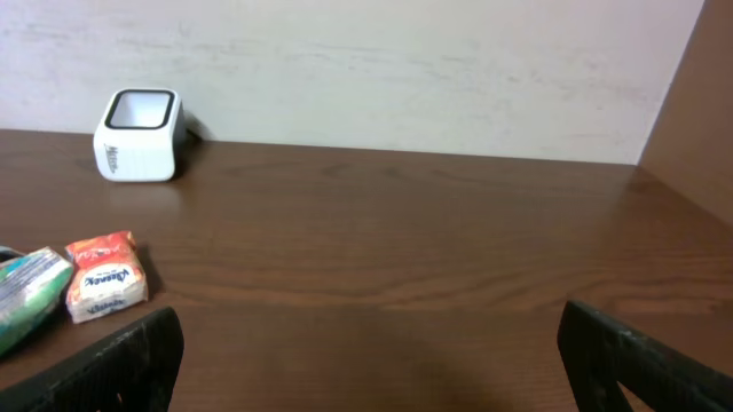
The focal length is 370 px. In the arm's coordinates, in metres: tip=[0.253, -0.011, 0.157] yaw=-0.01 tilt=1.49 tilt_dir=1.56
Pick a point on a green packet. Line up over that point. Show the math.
Green packet: at (37, 274)
Where the gripper would land: below the image
Gap right in the image ≈ -0.224 m
Gap up in the image ≈ 0.134 m
Image right, in the arm's axes = (cos(yaw), sin(yaw)) = (cos(-0.01), sin(-0.01)) = (1.000, -0.010)
Image up, in the arm's axes = (-sin(yaw), cos(yaw)) = (0.010, 1.000)
Move = gap right × image right + gap up × image up = -0.224 × (1.000, -0.010) + 0.134 × (0.010, 1.000) = (-0.223, 0.136) m
Target = tip + move = (0.253, -0.011) + (-0.223, 0.136) = (0.030, 0.125) m
Length of the move = √((-0.223)² + 0.136²) = 0.261 m
Lined up to begin with (within 0.02 m)? 0.261 ≥ 0.02, so no
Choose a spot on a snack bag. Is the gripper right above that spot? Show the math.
Snack bag: at (108, 287)
Where the gripper would land: below the image
Gap right in the image ≈ -0.187 m
Gap up in the image ≈ 0.145 m
Image right, in the arm's axes = (cos(yaw), sin(yaw)) = (cos(-0.01), sin(-0.01)) = (1.000, -0.010)
Image up, in the arm's axes = (-sin(yaw), cos(yaw)) = (0.010, 1.000)
Move = gap right × image right + gap up × image up = -0.187 × (1.000, -0.010) + 0.145 × (0.010, 1.000) = (-0.186, 0.147) m
Target = tip + move = (0.253, -0.011) + (-0.186, 0.147) = (0.067, 0.136) m
Length of the move = √((-0.186)² + 0.147²) = 0.237 m
Lined up (within 0.02 m)? 0.237 ≥ 0.02, so no
